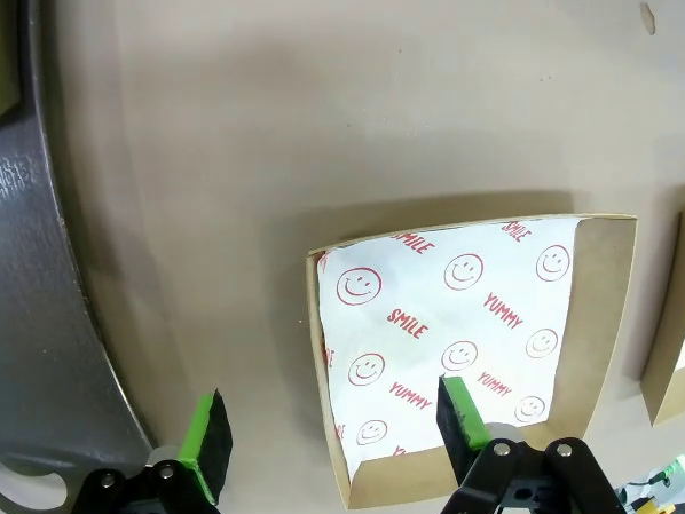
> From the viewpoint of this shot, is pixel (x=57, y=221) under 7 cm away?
no
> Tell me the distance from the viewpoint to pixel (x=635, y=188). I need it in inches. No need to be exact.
7 in
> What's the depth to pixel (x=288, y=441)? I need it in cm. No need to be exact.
21 cm
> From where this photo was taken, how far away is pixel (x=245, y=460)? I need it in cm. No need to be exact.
21 cm
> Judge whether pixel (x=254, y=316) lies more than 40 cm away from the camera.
no
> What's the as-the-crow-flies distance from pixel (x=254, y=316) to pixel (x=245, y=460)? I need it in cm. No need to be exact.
10 cm
